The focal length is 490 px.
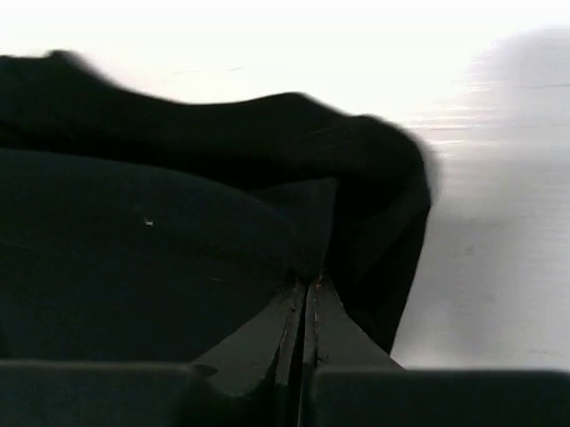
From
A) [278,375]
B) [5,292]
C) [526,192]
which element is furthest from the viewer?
[5,292]

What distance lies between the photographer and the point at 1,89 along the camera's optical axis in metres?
0.249

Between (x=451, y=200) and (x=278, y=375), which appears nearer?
(x=278, y=375)

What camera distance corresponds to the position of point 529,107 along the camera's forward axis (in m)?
0.163

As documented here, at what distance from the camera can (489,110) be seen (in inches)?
6.65

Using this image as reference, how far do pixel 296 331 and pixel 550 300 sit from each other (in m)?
0.134

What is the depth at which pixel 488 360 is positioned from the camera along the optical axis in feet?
0.667

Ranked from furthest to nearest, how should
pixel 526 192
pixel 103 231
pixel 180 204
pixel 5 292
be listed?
pixel 5 292
pixel 103 231
pixel 180 204
pixel 526 192

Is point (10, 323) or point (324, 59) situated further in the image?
point (10, 323)

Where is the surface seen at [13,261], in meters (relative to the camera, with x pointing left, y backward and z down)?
(0.138, -0.260, 0.025)

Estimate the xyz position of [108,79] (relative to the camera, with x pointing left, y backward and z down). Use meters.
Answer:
(0.080, -0.232, -0.061)

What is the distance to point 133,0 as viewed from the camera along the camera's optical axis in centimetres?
21.2

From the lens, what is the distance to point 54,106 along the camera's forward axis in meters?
0.240

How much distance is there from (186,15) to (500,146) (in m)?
0.134

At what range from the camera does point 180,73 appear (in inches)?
8.48

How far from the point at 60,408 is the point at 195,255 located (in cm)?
18.6

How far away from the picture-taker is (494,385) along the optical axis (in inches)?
1.25

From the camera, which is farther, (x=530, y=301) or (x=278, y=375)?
(x=530, y=301)

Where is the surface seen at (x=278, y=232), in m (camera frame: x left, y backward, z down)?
(0.002, -0.194, 0.008)

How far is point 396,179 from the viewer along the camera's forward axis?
0.185 meters

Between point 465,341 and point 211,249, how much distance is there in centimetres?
11.7

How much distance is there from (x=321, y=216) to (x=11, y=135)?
0.170 m

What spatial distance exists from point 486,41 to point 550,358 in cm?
12.9
